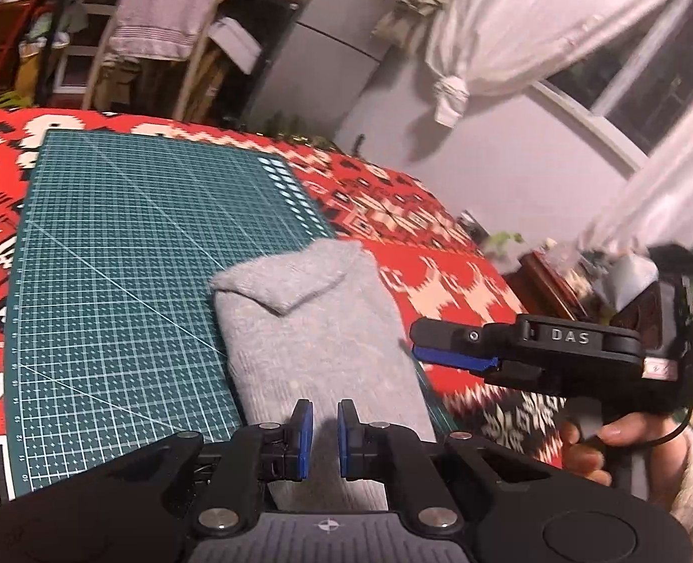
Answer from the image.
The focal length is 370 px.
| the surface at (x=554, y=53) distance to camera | 1037 mm |
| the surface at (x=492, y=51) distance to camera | 1206 mm |
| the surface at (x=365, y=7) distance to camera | 1365 mm |
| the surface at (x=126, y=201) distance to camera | 265 mm |
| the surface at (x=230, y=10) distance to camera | 1269 mm |
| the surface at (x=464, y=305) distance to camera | 444 mm |
